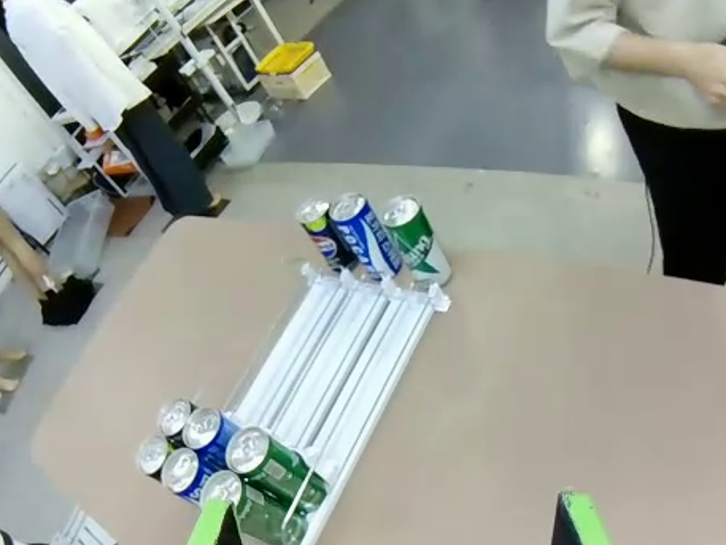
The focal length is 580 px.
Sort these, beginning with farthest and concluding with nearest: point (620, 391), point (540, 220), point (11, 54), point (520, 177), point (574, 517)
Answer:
point (11, 54)
point (520, 177)
point (540, 220)
point (620, 391)
point (574, 517)

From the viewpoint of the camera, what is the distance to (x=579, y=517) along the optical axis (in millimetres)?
109

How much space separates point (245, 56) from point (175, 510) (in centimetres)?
395.4

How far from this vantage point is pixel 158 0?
2.978m

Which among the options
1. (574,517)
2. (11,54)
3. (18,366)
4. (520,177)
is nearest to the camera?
(574,517)

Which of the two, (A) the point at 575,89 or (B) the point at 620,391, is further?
(A) the point at 575,89

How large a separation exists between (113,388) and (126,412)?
0.253ft

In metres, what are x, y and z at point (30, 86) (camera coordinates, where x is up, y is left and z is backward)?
(1.552, 2.700, -4.007)

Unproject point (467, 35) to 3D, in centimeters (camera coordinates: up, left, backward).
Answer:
(135.1, -56.7, -306.2)

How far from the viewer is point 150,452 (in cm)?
64.0

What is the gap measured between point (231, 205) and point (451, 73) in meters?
1.311

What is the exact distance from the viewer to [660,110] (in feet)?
2.535

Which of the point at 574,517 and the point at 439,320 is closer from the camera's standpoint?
the point at 574,517

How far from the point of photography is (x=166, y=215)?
125.89 inches

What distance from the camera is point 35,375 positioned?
9.345 ft

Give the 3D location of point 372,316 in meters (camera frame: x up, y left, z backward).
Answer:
(-0.060, -0.013, -0.783)

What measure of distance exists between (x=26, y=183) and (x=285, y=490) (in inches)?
155.41

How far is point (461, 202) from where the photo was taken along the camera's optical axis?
7.140ft

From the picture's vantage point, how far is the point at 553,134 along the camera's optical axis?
2222mm

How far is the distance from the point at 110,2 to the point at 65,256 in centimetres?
149.5

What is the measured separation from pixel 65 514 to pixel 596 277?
234.6 cm

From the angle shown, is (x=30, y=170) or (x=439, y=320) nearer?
(x=439, y=320)

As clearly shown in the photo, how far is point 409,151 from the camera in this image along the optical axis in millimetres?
2541
